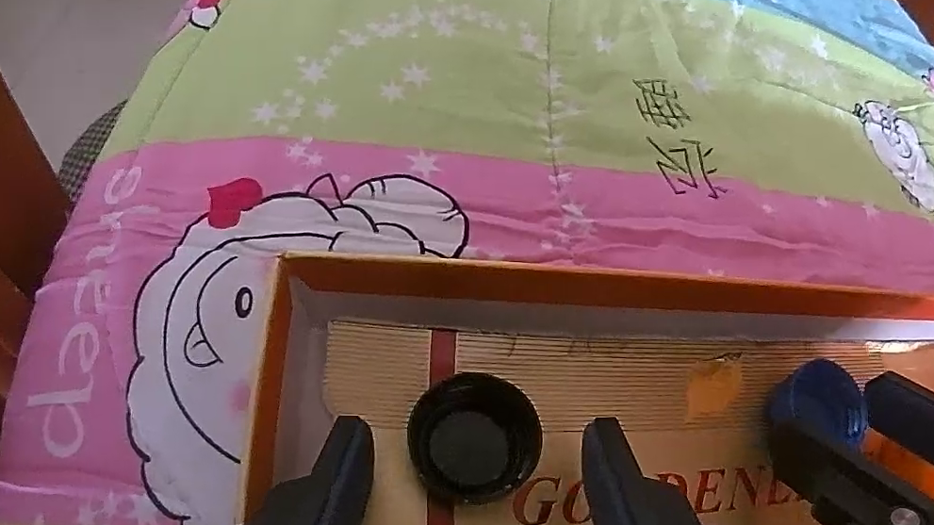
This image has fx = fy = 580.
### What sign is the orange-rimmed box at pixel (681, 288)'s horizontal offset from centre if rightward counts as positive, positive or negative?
positive

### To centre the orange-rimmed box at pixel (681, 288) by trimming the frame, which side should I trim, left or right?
left

